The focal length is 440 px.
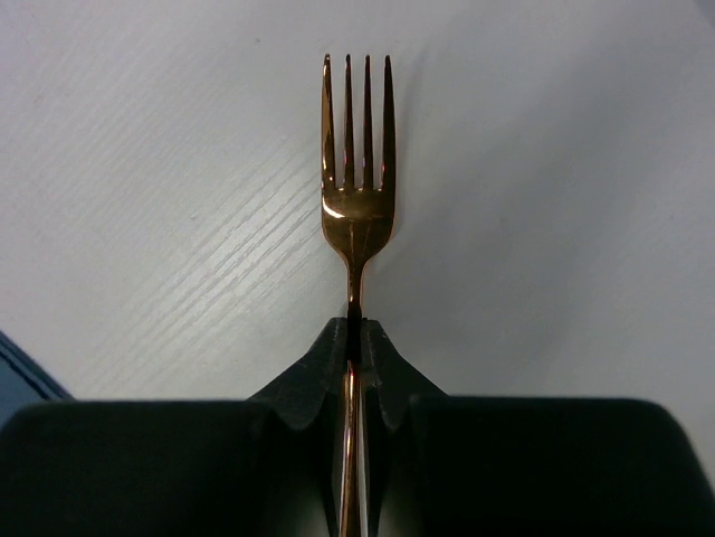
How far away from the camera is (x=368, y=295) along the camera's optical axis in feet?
0.500

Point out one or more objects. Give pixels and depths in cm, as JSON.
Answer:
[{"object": "copper fork", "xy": [358, 214], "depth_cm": 13.6}]

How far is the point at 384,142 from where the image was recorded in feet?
0.443

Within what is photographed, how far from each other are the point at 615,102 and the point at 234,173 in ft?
0.405

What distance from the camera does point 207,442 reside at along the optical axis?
0.036 m

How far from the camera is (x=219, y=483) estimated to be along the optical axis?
0.127ft

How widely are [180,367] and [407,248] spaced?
9.4 centimetres

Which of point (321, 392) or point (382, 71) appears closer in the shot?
point (321, 392)

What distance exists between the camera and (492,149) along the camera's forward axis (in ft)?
0.460

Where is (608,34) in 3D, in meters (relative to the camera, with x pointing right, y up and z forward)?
(0.077, 0.070, 0.132)

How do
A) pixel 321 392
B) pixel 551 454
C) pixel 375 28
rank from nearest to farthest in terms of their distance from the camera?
1. pixel 551 454
2. pixel 321 392
3. pixel 375 28

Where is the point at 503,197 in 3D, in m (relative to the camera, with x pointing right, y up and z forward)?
(0.049, 0.023, 0.143)

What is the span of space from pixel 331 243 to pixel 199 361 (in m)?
0.069

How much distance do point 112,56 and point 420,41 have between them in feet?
0.326

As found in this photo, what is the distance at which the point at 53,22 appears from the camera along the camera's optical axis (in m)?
0.141

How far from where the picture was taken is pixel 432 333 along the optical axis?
0.154 metres

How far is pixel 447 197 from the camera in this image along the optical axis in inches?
5.68

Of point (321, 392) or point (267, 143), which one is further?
point (267, 143)
